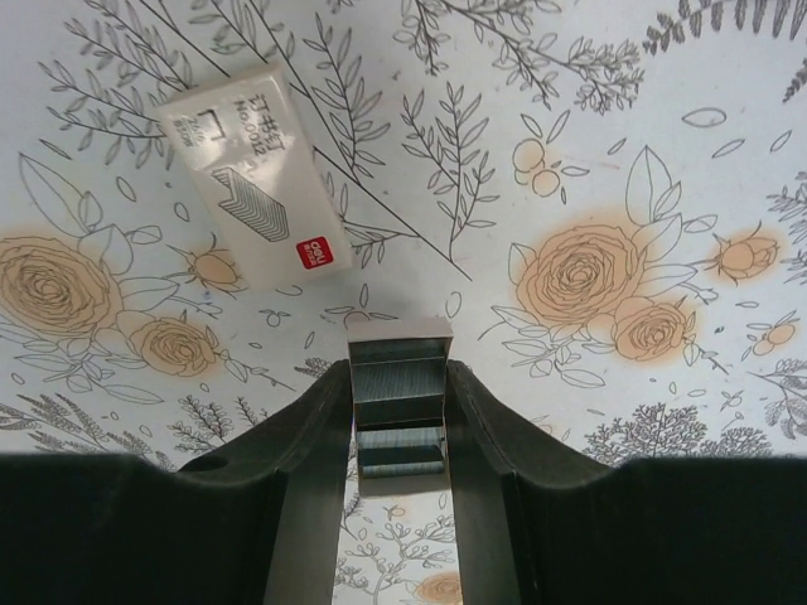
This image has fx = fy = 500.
Width-wise, the small white box comes in at 3.0cm.
The physical length of the small white box comes to roughly 5.3cm.
